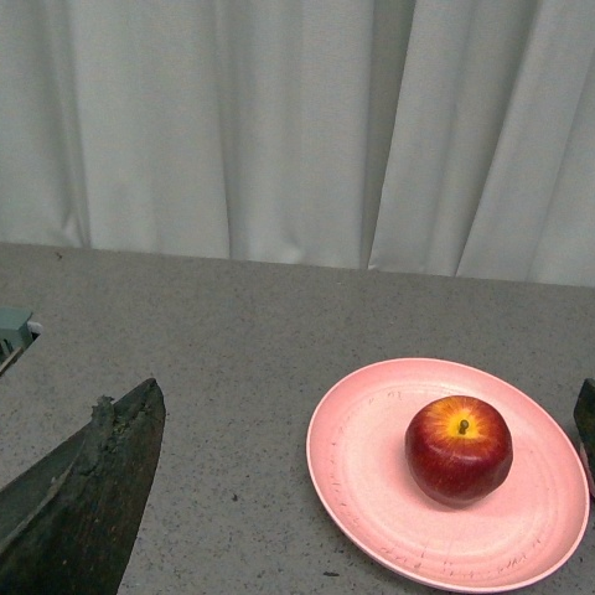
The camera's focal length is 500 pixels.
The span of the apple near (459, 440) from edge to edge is 8.1 centimetres.
